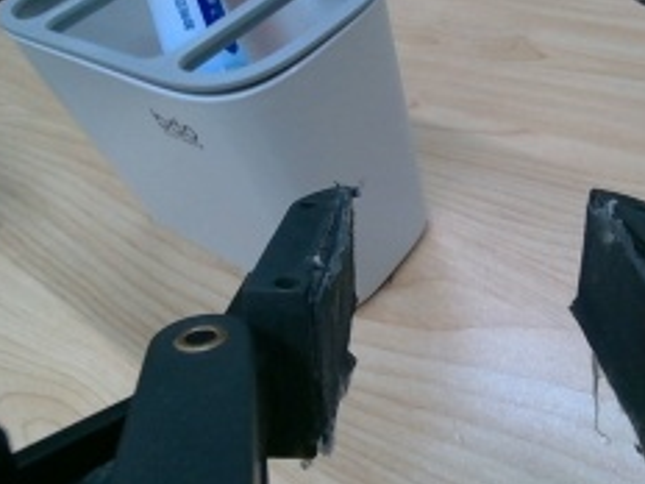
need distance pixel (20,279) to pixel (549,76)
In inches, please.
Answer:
Approx. 11.2 in
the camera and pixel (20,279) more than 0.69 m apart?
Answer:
No
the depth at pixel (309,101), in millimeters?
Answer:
Approx. 175 mm
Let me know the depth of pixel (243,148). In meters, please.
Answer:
Approx. 0.180 m
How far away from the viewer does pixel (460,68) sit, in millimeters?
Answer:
Approx. 330 mm
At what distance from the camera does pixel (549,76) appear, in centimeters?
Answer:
Approx. 30.3 cm
